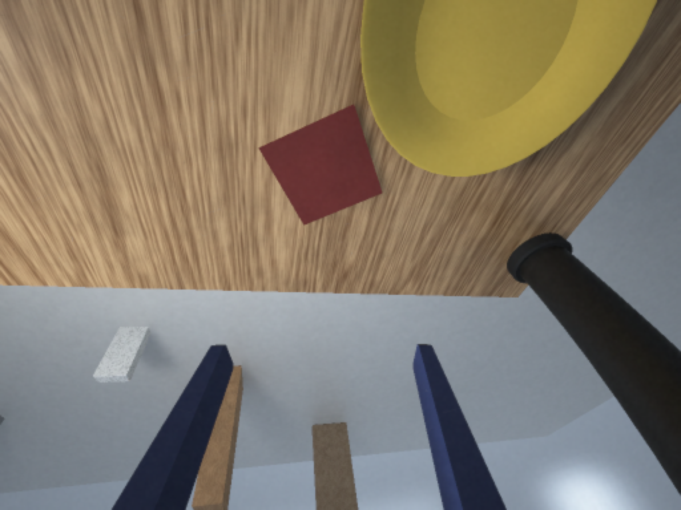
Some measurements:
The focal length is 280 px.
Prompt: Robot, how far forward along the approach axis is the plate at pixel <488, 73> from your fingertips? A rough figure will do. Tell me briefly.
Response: Still 25 cm.

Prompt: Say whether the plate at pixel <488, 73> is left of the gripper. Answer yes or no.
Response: no

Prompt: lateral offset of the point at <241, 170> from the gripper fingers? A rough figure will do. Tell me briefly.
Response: 10 cm left or so.

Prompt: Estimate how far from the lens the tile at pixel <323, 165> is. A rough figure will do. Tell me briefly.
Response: 31 cm.

